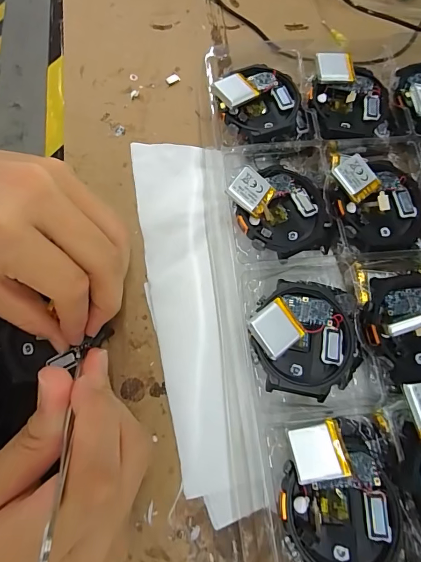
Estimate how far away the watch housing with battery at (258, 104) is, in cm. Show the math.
Endpoints: (213, 96), (300, 96)
Real size ≈ 5.4 cm
Size in pixels = 300 - 213 = 87 px
Focal length ≈ 370 px
Depth = focal length * real size / size in pixels = 370 * 5.4 / 87 = 23.0 cm
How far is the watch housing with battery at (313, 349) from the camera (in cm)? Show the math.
Endpoints: (317, 283), (318, 402)
Real size ≈ 5.8 cm
Size in pixels = sqrt((318 - 317)^2 + (402 - 283)^2) = 119 px
Depth = focal length * real size / size in pixels = 370 * 5.8 / 119 = 18.0 cm
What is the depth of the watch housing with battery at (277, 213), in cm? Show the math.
Endpoints: (236, 219), (333, 219)
Real size ≈ 5.5 cm
Size in pixels = 333 - 236 = 97 px
Depth = focal length * real size / size in pixels = 370 * 5.5 / 97 = 21.0 cm
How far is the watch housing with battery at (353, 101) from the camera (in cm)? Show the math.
Endpoints: (338, 53), (338, 140)
Real size ≈ 5.6 cm
Size in pixels = 140 - 53 = 87 px
Depth = focal length * real size / size in pixels = 370 * 5.6 / 87 = 23.8 cm
